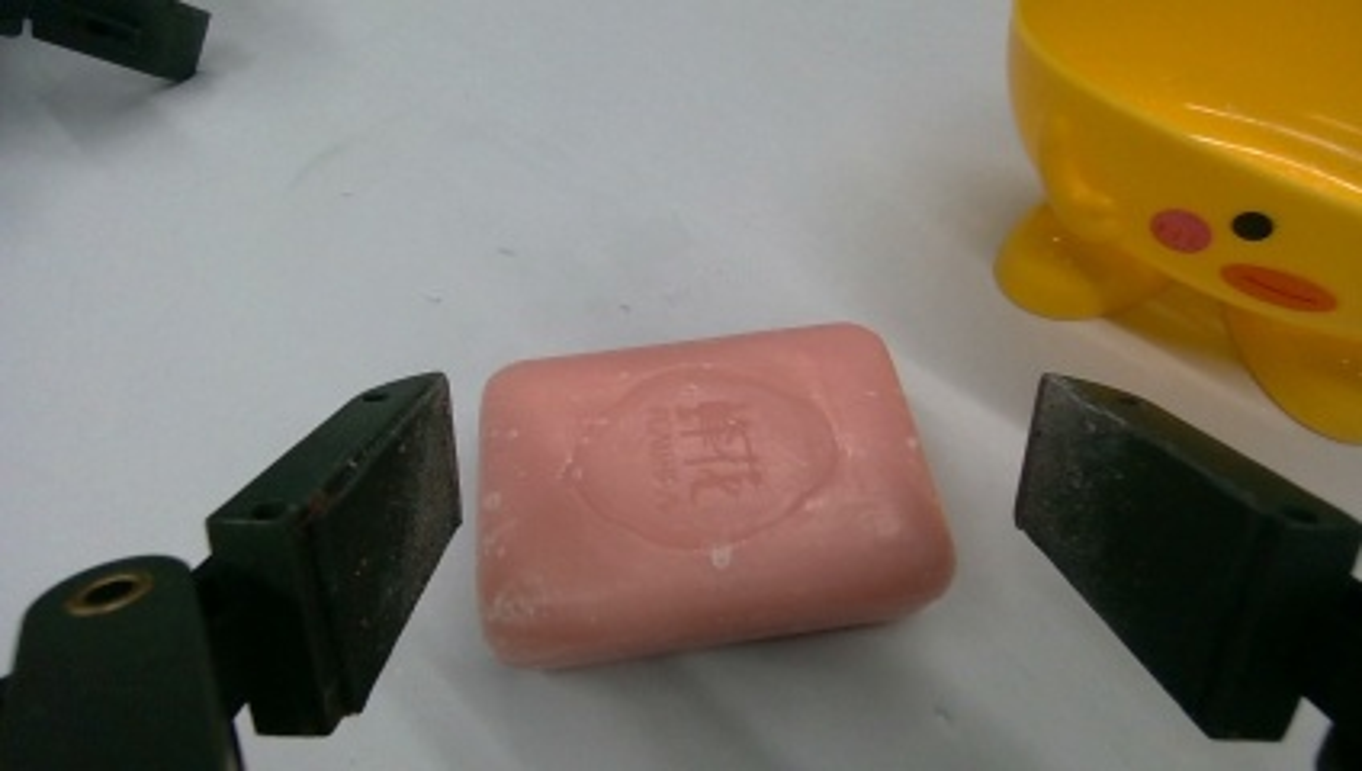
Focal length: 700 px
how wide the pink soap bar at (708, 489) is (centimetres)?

5.2 cm

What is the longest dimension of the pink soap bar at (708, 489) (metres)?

0.076 m

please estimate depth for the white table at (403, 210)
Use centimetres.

19.1 cm

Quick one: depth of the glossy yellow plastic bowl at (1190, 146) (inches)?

4.4 in

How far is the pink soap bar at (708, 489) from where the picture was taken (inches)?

4.5 in

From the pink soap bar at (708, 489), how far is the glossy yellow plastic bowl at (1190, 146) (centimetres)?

9.6 cm

